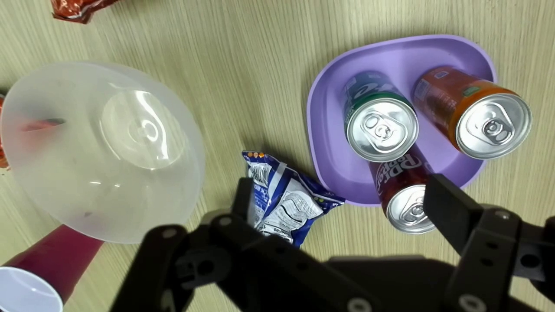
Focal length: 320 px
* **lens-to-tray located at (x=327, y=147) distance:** 37.9 centimeters
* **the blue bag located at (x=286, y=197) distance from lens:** 34.5 centimeters
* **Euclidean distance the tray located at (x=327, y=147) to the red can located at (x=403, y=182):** 11.6 centimeters
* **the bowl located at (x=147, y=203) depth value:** 39.5 centimeters
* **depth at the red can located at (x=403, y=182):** 28.0 centimeters
